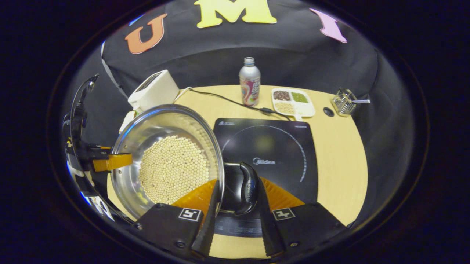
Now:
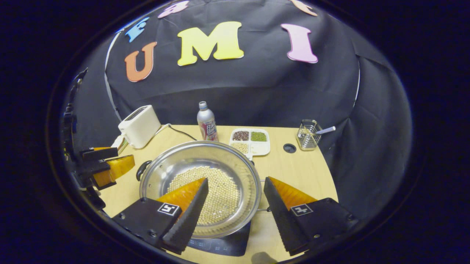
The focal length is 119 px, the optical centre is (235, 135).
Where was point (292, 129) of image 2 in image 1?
[327, 94]
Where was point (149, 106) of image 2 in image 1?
[165, 71]
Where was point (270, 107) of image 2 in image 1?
[302, 70]
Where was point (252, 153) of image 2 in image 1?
[299, 114]
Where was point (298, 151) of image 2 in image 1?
[336, 116]
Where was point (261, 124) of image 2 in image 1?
[292, 86]
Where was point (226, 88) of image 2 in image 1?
[258, 48]
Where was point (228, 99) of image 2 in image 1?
[261, 59]
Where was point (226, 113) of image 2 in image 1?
hidden
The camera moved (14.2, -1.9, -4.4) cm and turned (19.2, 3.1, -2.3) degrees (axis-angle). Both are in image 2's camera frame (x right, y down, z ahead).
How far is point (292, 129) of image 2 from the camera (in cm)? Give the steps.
Same point in image 1: (327, 94)
Lens distortion: too large to triangulate
Estimated depth ≈ 54.4 cm
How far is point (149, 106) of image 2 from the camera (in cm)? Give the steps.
Same point in image 1: (165, 71)
Lens distortion: too large to triangulate
Estimated depth ≈ 51.6 cm
